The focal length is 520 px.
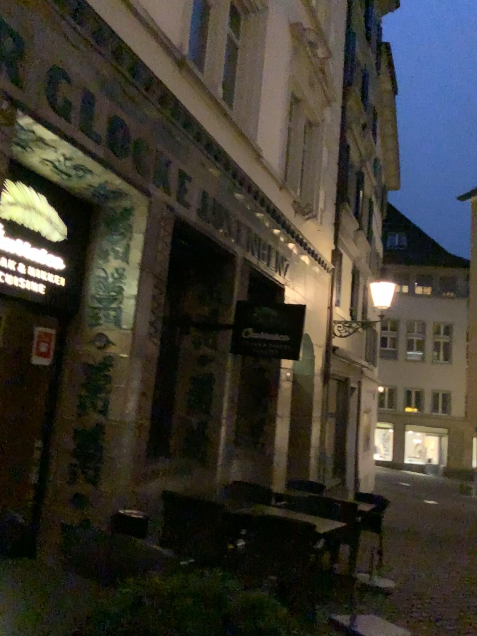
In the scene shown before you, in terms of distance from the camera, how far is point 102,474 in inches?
164

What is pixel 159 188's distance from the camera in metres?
4.59

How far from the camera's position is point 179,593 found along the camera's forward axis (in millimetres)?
1345

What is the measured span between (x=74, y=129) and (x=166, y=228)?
1.30 m

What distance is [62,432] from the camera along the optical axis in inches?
165

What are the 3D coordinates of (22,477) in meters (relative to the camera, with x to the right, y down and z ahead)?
(-1.81, 1.39, 4.40)

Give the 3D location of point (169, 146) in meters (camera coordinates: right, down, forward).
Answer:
(-0.62, -1.48, 4.71)

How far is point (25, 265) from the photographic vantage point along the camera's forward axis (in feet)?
12.4

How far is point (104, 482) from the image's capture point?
164 inches

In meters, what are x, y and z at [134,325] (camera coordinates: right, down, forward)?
(-0.83, 0.11, 4.20)

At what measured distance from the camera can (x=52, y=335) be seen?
4367 millimetres

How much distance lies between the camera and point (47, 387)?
4.36 meters

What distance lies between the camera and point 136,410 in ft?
13.8

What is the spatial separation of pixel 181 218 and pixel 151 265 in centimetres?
69

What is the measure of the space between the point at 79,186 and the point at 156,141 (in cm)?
94
